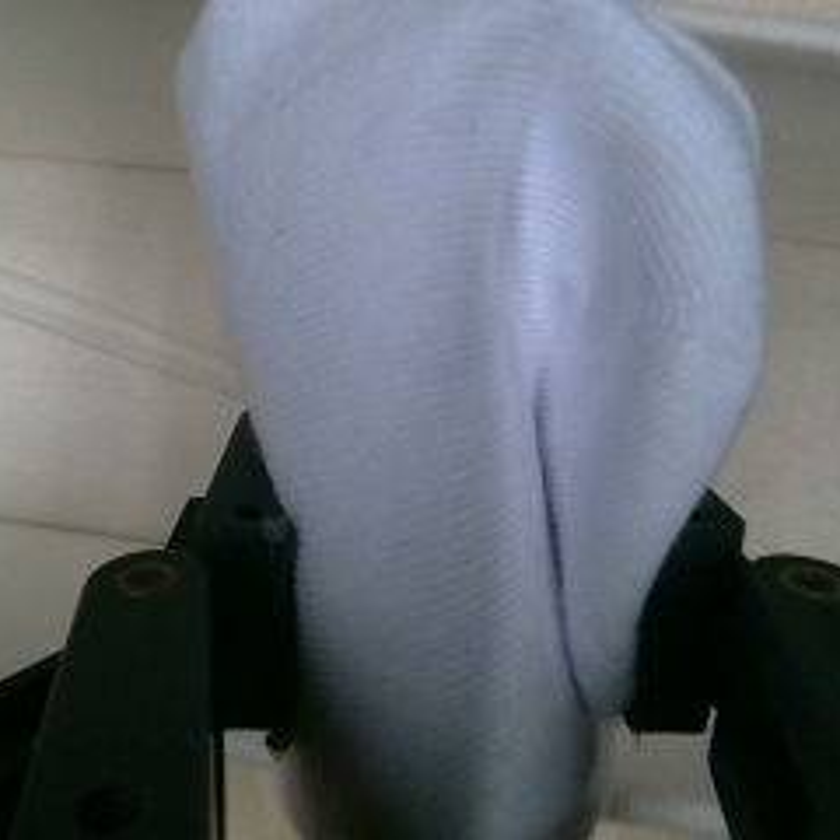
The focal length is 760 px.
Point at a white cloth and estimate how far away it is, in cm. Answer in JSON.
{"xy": [477, 162], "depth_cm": 7.1}
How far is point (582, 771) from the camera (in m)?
0.08
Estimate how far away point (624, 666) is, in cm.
8.0
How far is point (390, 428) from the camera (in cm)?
7.5
